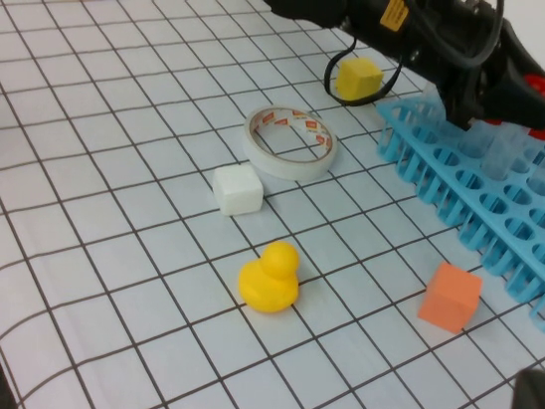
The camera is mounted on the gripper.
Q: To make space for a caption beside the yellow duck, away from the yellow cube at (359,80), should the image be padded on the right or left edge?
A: left
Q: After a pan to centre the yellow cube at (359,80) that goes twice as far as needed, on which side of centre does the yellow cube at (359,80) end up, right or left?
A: left
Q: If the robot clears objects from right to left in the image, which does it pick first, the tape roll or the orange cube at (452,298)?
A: the orange cube
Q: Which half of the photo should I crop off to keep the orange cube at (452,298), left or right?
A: left
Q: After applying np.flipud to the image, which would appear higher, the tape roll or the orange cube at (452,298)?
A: the orange cube
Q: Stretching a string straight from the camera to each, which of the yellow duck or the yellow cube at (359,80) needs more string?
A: the yellow cube
